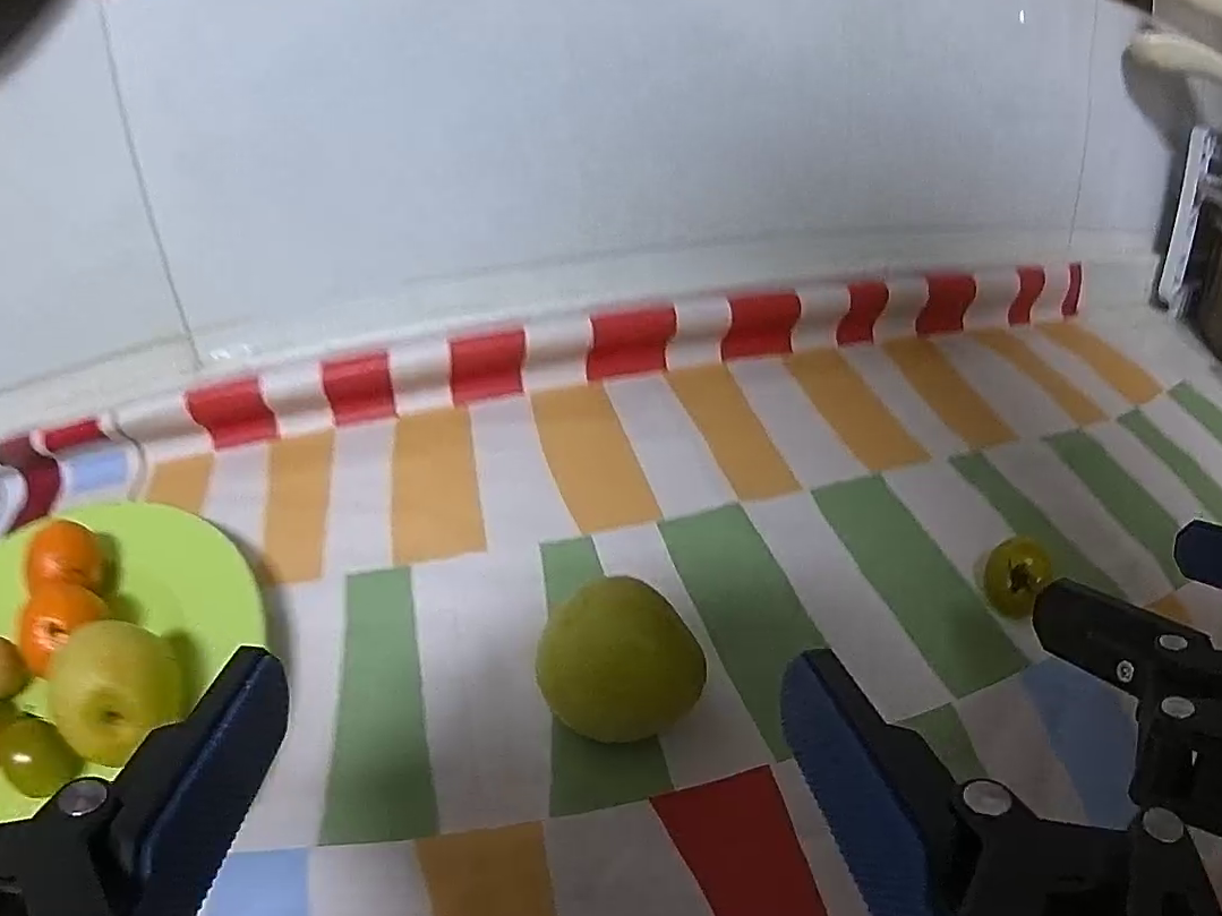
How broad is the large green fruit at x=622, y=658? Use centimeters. 4.6
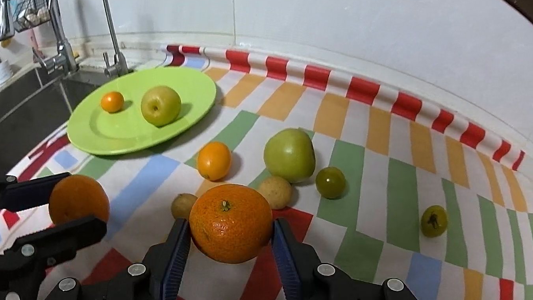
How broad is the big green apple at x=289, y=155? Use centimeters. 4.5
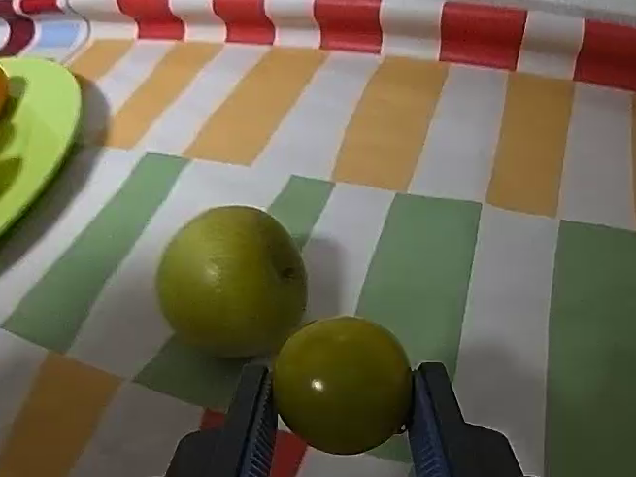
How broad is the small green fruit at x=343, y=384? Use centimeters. 2.7
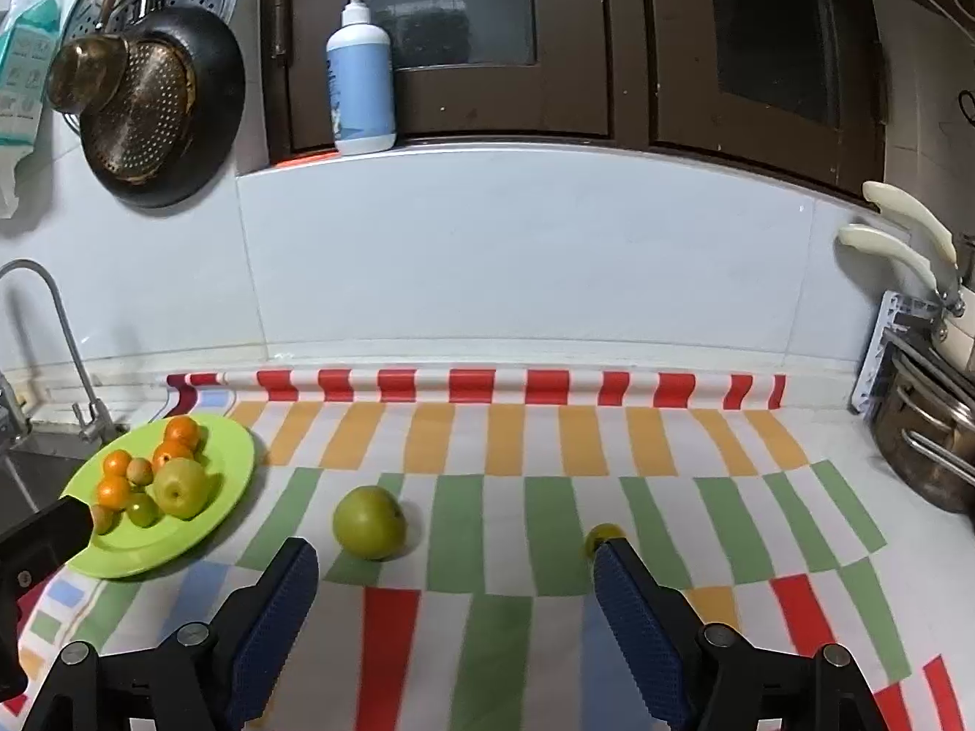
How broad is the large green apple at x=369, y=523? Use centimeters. 4.9
